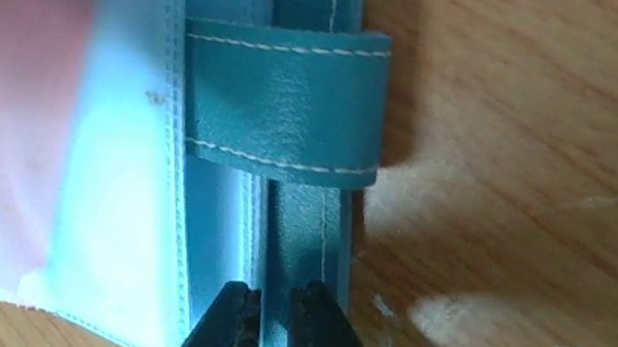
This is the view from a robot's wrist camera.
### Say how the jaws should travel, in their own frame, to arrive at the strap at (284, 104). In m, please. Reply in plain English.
The fingertips need to go 0.000m right, 0.036m up and 0.002m forward.

